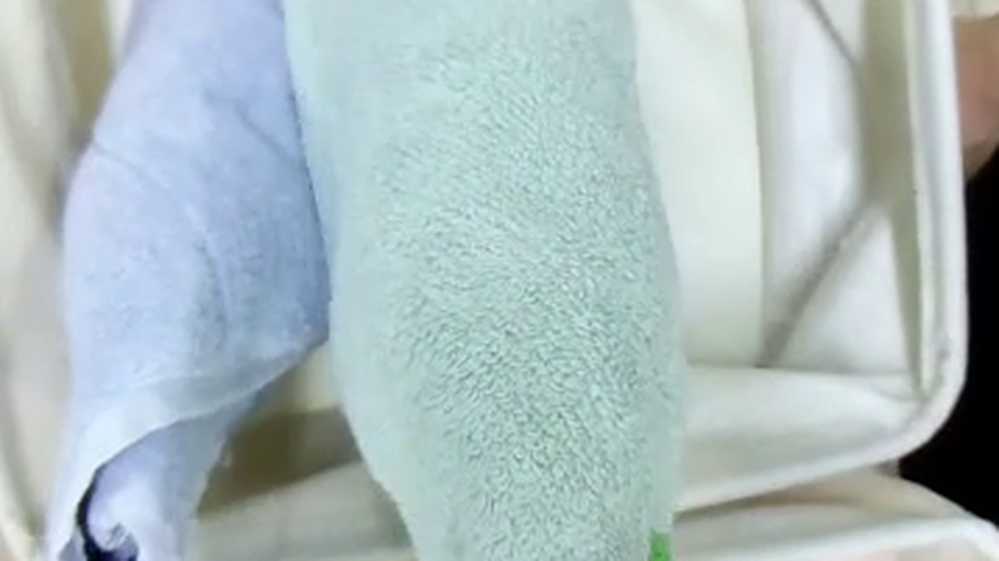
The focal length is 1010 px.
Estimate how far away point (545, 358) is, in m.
0.135
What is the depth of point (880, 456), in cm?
29.3
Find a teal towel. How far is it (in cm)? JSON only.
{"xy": [503, 322], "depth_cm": 13.7}
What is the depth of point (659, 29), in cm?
37.4
